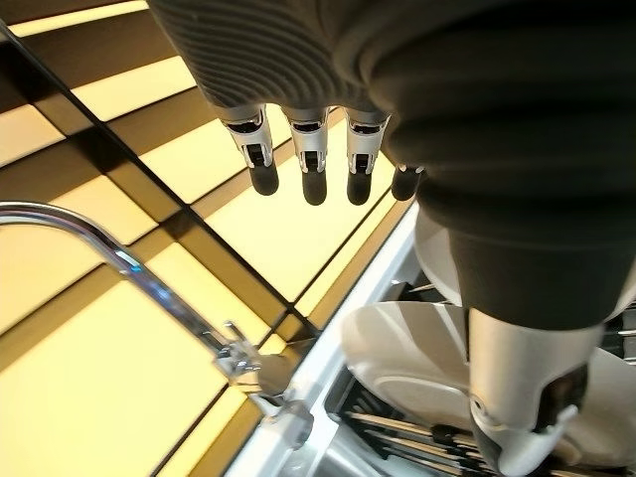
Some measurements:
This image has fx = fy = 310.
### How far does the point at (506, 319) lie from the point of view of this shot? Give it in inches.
Estimated at 3 inches.

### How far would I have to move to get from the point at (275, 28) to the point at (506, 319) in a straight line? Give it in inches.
The distance is about 3 inches.

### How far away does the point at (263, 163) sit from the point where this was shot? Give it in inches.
That's 6 inches.

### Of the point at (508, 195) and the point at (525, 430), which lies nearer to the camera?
The point at (508, 195) is nearer the lens.

